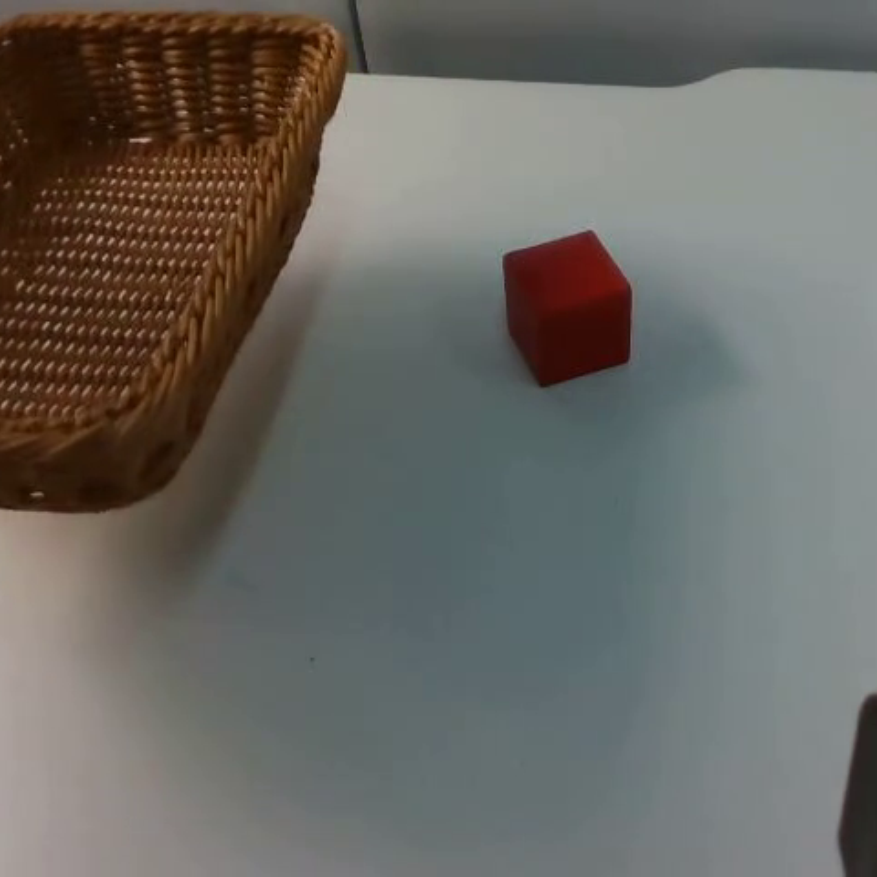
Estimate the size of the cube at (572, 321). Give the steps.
Real size ≈ 6.8 cm
Edges: (550, 242), (588, 374)
Apparent size = √((588 - 550)² + (374 - 242)²) = 137 px
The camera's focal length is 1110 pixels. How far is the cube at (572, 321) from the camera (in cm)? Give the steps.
Depth = focal length · real size / apparent size = 1110 · 6.8 / 137 = 55.1 cm
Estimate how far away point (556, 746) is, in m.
0.43
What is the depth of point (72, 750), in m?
0.44
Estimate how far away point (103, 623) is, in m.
0.48
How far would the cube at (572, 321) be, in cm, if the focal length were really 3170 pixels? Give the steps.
Depth = focal length · real size / apparent size = 3170 · 6.8 / 137 = 157.3 cm
